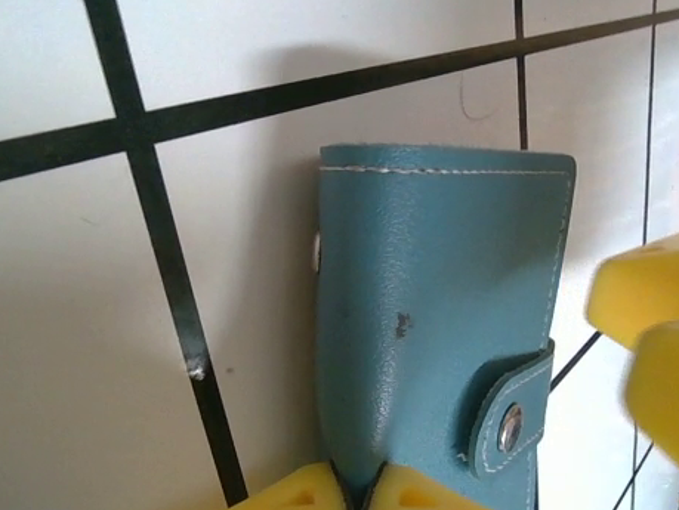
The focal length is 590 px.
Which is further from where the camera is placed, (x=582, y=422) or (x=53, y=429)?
(x=582, y=422)

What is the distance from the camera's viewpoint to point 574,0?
0.510ft

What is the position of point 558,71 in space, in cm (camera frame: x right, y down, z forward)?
(5.7, -4.8, 15.3)

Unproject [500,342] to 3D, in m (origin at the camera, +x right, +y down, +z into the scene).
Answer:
(0.030, 0.016, 0.107)

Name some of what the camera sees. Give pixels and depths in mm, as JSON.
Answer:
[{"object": "card holder", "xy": [441, 312], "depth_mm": 90}]

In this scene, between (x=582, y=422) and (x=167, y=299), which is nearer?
(x=167, y=299)

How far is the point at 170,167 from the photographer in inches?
2.97

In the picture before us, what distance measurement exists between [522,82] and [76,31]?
105mm

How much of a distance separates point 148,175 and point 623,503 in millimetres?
275

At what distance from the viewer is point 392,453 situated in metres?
0.09

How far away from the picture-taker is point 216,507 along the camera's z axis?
3.43 inches

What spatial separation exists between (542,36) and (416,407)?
10.2 centimetres

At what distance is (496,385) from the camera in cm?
10.6

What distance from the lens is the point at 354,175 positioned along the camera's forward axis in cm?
7.7

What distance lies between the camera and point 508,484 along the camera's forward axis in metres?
0.12

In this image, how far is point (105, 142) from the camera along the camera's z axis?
6.9 cm

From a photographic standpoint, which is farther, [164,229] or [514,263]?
[514,263]

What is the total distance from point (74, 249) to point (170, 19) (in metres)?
0.03
